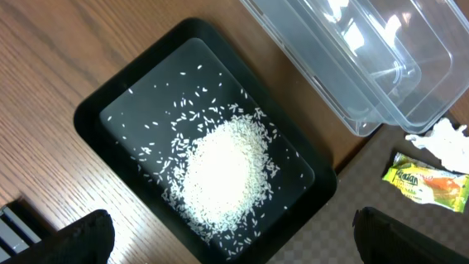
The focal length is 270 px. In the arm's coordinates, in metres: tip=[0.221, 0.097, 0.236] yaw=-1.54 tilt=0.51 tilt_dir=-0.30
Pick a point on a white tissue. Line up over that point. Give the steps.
White tissue: pixel (462, 152)
Spot straight below the gripper: (195, 160)
Error right in the picture ~ 0.379 m
Error up in the picture ~ 0.009 m
Picture right, in the arm's axes = (cos(yaw), sin(yaw)) = (cos(-1.54), sin(-1.54)) = (0.031, -1.000)
Picture up, in the arm's axes = (-sin(yaw), cos(yaw)) = (1.000, 0.031)
Move = error right * picture right + error up * picture up = 0.379 * (0.031, -1.000) + 0.009 * (1.000, 0.031) = (0.021, -0.379) m
Goal = tip + move = (0.221, 0.097) + (0.021, -0.379) = (0.242, -0.282) m
Length of the move = sqrt(0.021**2 + (-0.379)**2) = 0.380 m
Lined up before the move (within 0.02 m)? 0.380 >= 0.02, so no
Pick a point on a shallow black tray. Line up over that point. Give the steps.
Shallow black tray: pixel (135, 98)
Spot straight below the gripper: (195, 160)
Error right in the picture ~ -0.074 m
Error up in the picture ~ 0.076 m
Picture right, in the arm's axes = (cos(yaw), sin(yaw)) = (cos(-1.54), sin(-1.54)) = (0.031, -1.000)
Picture up, in the arm's axes = (-sin(yaw), cos(yaw)) = (1.000, 0.031)
Move = error right * picture right + error up * picture up = -0.074 * (0.031, -1.000) + 0.076 * (1.000, 0.031) = (0.074, 0.076) m
Goal = tip + move = (0.221, 0.097) + (0.074, 0.076) = (0.295, 0.173) m
Length of the move = sqrt(0.074**2 + 0.076**2) = 0.106 m
Lined up before the move (within 0.02 m)? 0.106 >= 0.02, so no
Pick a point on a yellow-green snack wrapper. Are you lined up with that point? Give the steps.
Yellow-green snack wrapper: pixel (429, 185)
Spot straight below the gripper: (195, 160)
Error right in the picture ~ 0.328 m
Error up in the picture ~ -0.037 m
Picture right, in the arm's axes = (cos(yaw), sin(yaw)) = (cos(-1.54), sin(-1.54)) = (0.031, -1.000)
Picture up, in the arm's axes = (-sin(yaw), cos(yaw)) = (1.000, 0.031)
Move = error right * picture right + error up * picture up = 0.328 * (0.031, -1.000) + (-0.037) * (1.000, 0.031) = (-0.027, -0.329) m
Goal = tip + move = (0.221, 0.097) + (-0.027, -0.329) = (0.194, -0.232) m
Length of the move = sqrt((-0.027)**2 + (-0.329)**2) = 0.330 m
Lined up (within 0.02 m)? 0.330 >= 0.02, so no
